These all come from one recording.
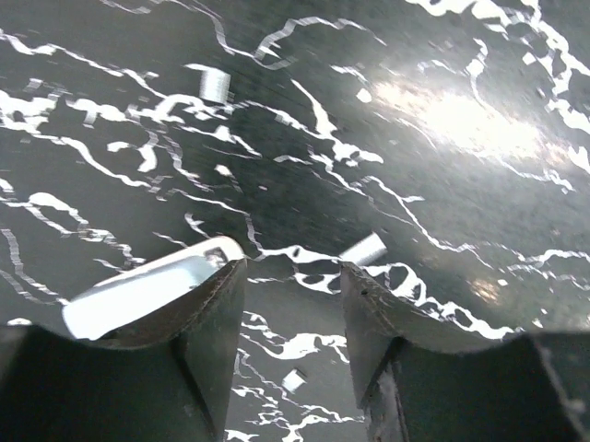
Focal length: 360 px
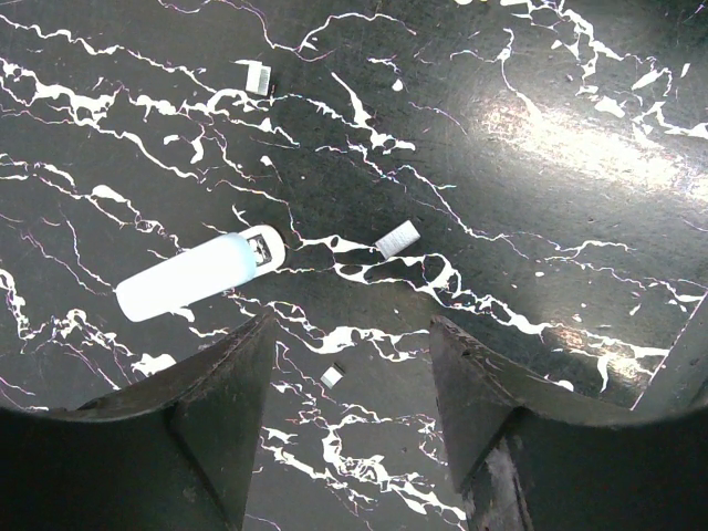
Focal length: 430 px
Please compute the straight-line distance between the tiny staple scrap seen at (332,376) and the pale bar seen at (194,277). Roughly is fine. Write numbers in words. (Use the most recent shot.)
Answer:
One hundred eleven millimetres
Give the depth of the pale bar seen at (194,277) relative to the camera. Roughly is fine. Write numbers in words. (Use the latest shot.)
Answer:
Two hundred thirty-five millimetres
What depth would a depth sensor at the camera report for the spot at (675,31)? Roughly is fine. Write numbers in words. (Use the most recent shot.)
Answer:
Two hundred eight millimetres
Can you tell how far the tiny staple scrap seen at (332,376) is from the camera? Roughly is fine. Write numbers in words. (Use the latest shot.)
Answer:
Two hundred eighty-five millimetres
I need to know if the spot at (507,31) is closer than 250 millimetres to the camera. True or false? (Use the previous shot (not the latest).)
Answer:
True
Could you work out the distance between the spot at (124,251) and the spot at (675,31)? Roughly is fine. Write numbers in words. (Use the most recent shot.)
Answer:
Three hundred forty-nine millimetres
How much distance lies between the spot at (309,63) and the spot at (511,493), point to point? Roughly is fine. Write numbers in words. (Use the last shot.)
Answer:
Two hundred forty-three millimetres
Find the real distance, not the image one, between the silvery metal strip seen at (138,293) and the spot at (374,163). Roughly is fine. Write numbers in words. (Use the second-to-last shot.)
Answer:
One hundred forty-four millimetres
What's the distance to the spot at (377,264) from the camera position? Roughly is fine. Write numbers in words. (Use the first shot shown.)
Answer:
Two hundred fifteen millimetres
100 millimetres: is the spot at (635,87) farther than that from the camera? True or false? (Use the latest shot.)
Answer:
True
